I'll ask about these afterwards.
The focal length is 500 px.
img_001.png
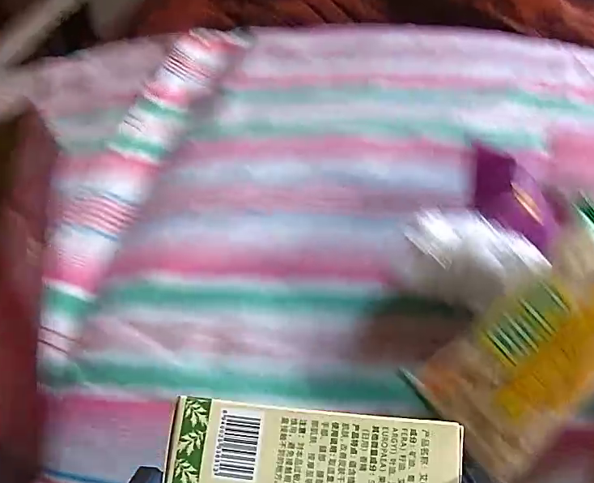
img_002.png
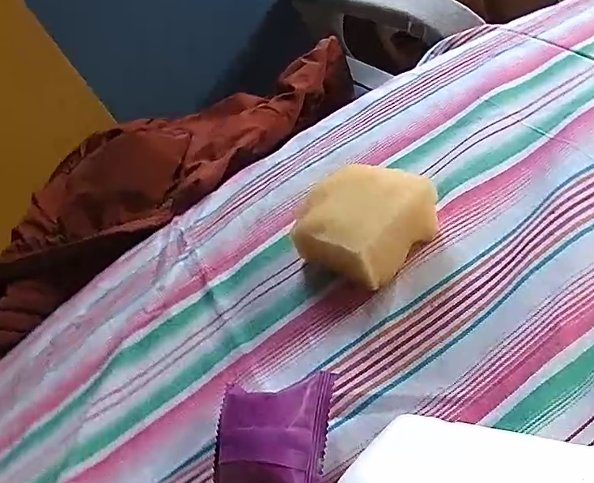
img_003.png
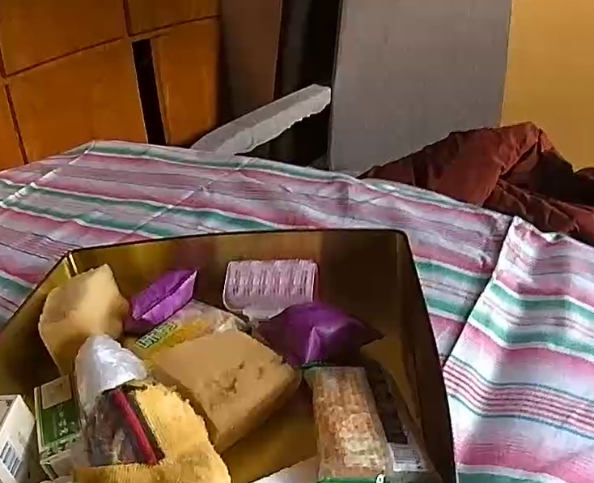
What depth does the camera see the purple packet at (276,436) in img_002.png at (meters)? 0.193
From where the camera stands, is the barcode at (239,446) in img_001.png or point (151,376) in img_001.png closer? barcode at (239,446) in img_001.png
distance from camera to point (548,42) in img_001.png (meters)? 0.392
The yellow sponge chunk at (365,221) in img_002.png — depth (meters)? 0.245
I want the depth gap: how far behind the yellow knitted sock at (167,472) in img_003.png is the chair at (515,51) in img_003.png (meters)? 0.710
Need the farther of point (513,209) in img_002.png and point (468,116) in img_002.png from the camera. point (468,116) in img_002.png
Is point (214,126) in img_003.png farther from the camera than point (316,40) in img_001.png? Yes
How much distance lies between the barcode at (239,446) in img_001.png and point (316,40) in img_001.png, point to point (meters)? 0.389
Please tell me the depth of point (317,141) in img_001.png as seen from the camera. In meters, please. 0.314
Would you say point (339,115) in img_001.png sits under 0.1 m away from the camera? No
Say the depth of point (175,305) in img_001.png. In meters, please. 0.239
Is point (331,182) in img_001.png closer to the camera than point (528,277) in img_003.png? Yes
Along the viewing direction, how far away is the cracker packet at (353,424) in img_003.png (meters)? 0.219
